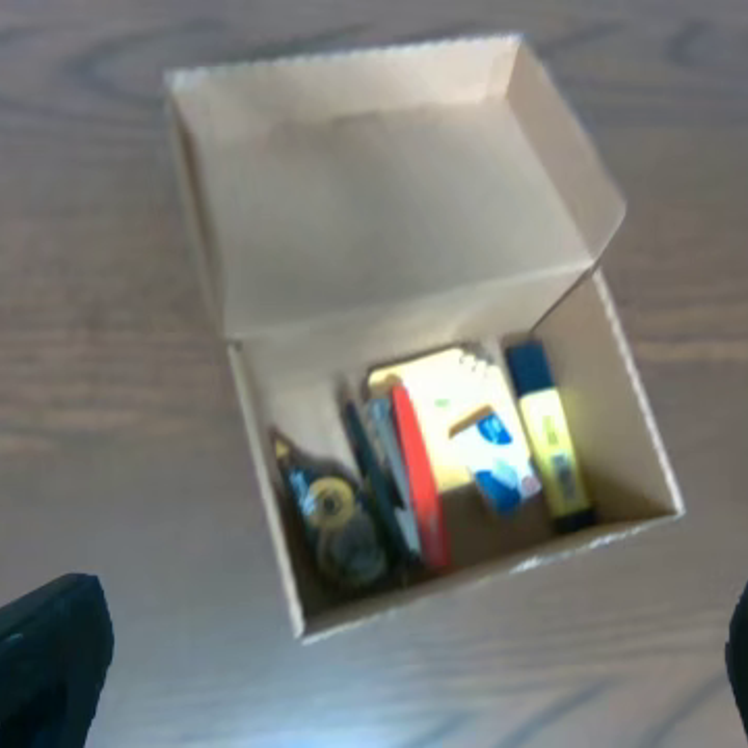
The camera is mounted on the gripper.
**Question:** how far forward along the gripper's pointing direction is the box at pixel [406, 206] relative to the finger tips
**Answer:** 0.287 m

